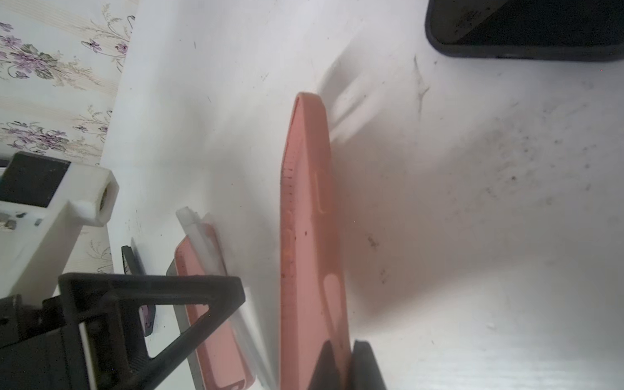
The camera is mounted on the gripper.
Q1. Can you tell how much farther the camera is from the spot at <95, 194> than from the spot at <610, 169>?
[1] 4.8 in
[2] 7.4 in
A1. [1]

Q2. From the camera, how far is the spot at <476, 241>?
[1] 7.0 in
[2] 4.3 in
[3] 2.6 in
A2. [2]

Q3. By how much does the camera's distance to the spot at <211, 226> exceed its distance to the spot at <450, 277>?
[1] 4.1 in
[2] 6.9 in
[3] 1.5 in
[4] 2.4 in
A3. [2]

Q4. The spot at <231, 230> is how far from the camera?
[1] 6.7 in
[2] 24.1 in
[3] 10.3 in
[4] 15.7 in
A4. [3]

